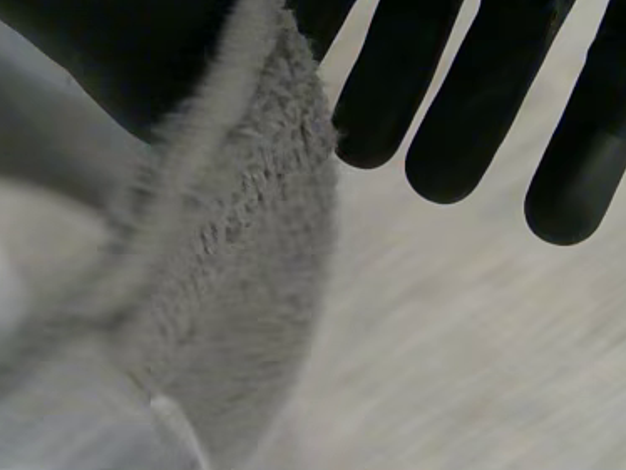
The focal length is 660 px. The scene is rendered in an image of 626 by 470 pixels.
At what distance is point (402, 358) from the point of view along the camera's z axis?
522 mm

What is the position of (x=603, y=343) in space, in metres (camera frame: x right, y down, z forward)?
(0.219, 0.082, 0.484)

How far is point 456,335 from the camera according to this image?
20.20 inches

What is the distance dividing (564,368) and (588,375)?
0.02 metres

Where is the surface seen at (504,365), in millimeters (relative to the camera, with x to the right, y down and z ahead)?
(148, 100, 500)

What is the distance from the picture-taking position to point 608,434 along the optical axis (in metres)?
0.47

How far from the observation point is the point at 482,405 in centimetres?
50.0

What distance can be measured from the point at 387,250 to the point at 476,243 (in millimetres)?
72

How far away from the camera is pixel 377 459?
51.7cm

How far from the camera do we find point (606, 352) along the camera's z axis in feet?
1.58

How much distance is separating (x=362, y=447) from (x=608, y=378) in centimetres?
19.6

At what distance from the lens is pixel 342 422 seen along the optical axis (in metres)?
0.53

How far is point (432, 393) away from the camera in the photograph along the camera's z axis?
51.2 cm

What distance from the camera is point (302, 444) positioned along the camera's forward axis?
0.54 meters

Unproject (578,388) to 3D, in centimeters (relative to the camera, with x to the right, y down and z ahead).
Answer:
(20.0, 11.6, 48.4)
